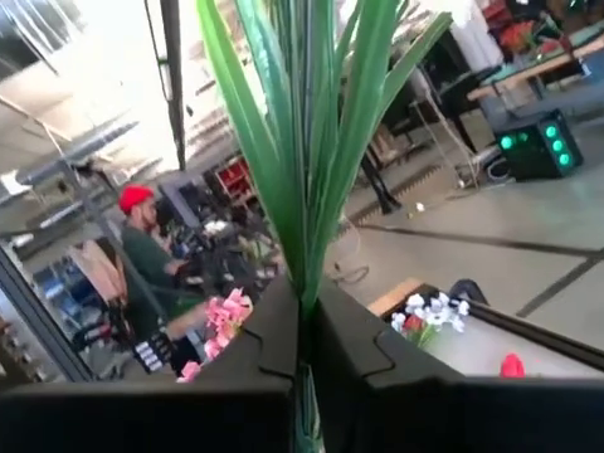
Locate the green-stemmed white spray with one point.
(302, 151)
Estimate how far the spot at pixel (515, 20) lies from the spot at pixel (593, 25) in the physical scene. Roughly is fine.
Approximately 0.6 meters
